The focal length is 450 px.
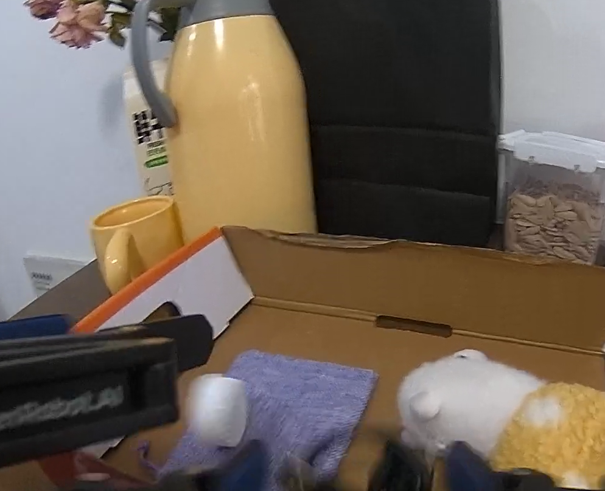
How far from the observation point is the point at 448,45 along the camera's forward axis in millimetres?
390

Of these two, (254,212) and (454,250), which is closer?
(454,250)

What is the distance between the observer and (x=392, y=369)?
0.285 meters

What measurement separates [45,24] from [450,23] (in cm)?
86.1

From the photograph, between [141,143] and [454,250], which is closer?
[454,250]

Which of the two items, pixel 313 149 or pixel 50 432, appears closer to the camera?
pixel 50 432

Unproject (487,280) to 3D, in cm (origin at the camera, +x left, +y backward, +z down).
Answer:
(-12.4, -28.9, 2.1)

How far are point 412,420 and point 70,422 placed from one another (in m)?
0.162

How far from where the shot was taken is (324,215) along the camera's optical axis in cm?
52.5

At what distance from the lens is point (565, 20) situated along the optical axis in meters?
0.409

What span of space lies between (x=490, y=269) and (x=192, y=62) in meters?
0.296

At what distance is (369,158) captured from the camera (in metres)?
0.477

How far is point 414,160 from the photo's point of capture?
451 millimetres

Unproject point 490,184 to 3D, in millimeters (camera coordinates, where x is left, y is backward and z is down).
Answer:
(-182, -420, -66)

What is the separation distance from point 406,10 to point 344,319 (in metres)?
0.308

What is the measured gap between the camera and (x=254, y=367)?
0.290m

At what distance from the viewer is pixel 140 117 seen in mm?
509
